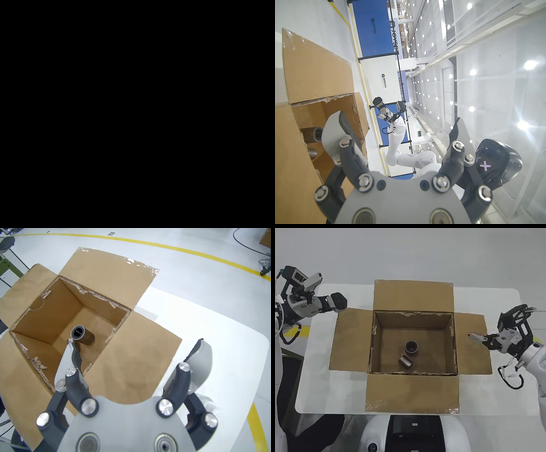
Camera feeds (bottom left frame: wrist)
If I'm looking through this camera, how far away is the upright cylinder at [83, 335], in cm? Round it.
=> approximately 32cm
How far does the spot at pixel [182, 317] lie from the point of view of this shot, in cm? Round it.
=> approximately 37cm
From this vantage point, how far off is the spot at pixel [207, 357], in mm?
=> approximately 82mm
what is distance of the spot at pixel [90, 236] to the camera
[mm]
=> approximately 1882mm
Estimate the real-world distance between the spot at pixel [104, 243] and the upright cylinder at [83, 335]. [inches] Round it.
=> approximately 89in
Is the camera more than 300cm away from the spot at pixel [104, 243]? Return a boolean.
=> false
